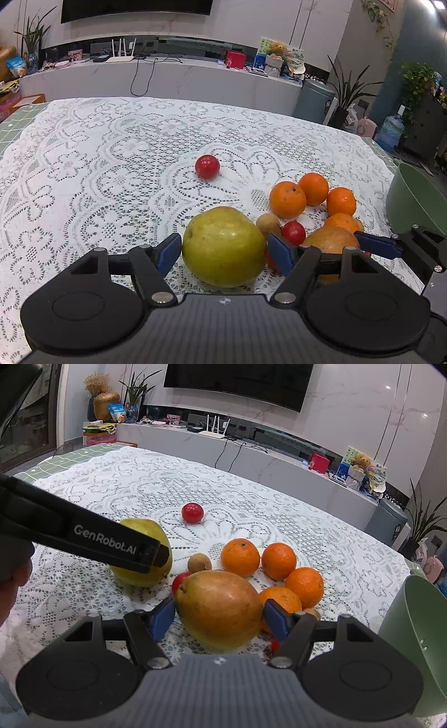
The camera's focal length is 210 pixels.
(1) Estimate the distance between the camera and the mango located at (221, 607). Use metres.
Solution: about 0.14 m
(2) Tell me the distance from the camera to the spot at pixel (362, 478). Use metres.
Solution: about 1.28 m
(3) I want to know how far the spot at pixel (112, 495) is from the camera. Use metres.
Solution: about 0.33 m
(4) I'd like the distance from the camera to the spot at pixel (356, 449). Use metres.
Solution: about 1.27 m
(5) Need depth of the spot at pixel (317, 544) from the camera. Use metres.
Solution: about 0.34 m
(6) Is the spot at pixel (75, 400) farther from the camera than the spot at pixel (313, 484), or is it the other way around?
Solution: the spot at pixel (75, 400)
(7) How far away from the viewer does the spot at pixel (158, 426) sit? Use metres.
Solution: about 1.57 m
